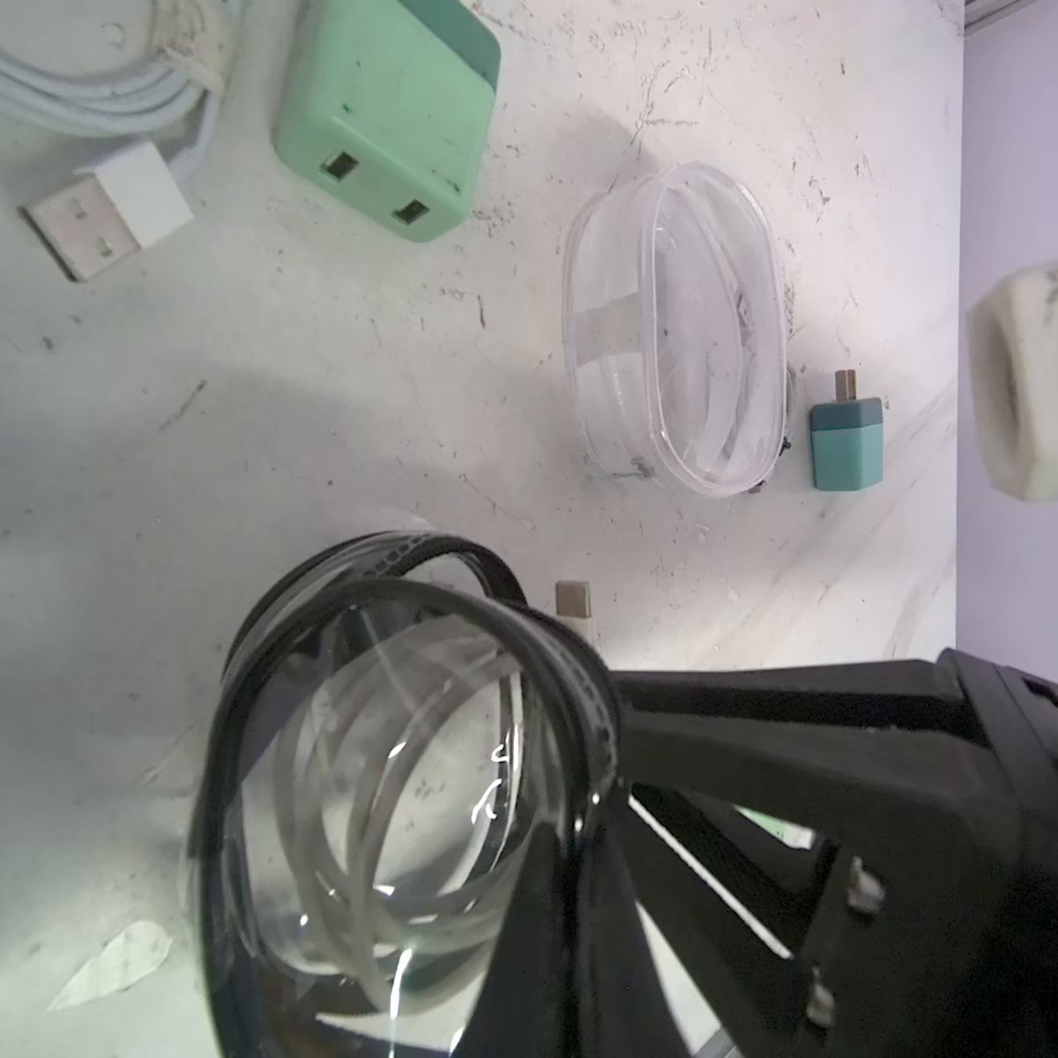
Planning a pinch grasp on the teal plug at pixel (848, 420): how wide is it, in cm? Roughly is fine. My estimate is 4 cm.
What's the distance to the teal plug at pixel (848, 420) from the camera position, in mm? Roughly 320 mm.
